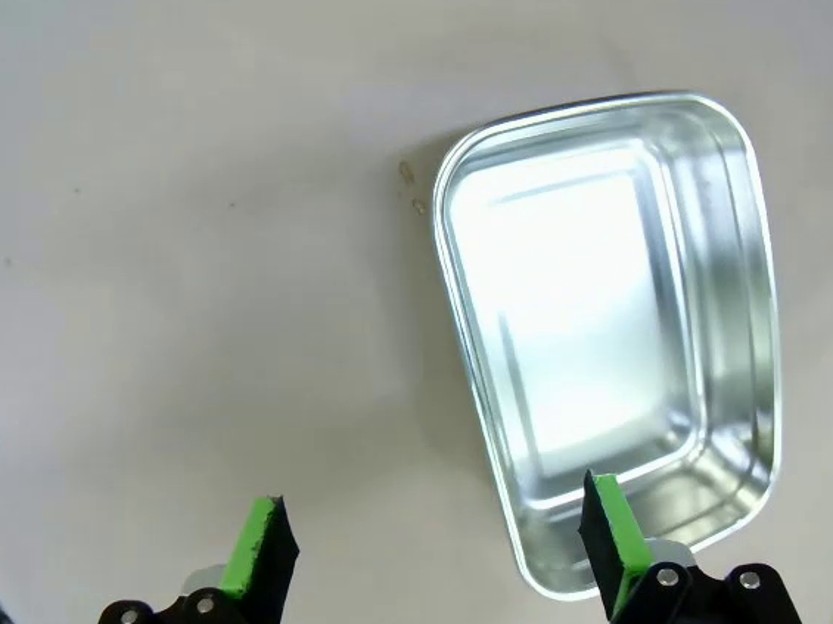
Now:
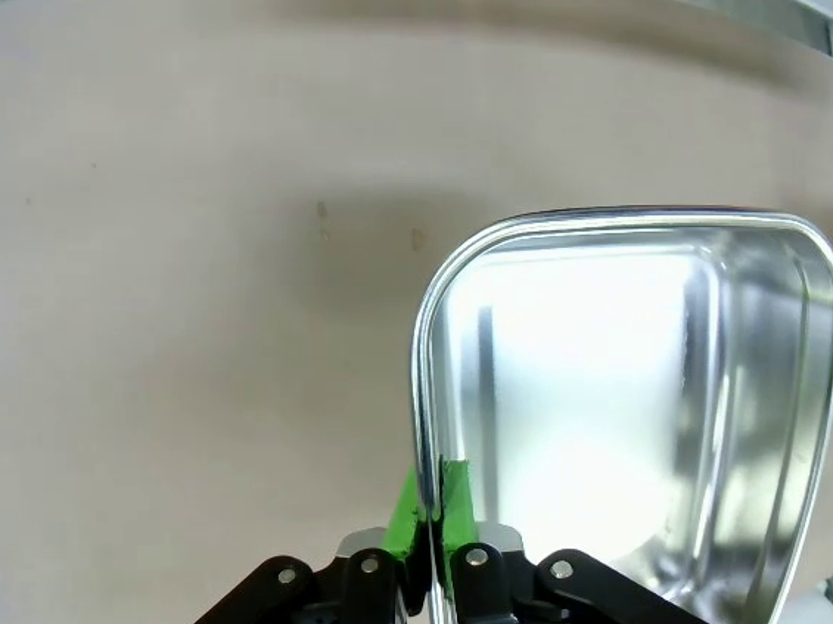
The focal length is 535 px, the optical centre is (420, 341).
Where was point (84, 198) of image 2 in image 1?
[79, 240]
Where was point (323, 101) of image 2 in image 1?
[371, 25]
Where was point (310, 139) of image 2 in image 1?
[367, 79]
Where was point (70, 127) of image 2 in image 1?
[38, 155]
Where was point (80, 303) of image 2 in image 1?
[110, 378]
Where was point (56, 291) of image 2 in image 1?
[77, 370]
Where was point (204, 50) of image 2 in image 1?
[189, 4]
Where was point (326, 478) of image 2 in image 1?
[490, 525]
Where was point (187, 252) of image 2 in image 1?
[236, 276]
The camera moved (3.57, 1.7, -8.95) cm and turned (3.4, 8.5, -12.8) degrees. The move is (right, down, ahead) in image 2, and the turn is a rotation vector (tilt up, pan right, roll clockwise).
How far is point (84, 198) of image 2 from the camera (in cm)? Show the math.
Match in image 1: (79, 240)
Lens distortion: too large to triangulate
Estimated depth ≈ 26.8 cm
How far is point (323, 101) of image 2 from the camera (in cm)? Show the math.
Match in image 1: (371, 25)
Lens distortion: too large to triangulate
Estimated depth ≈ 28.7 cm
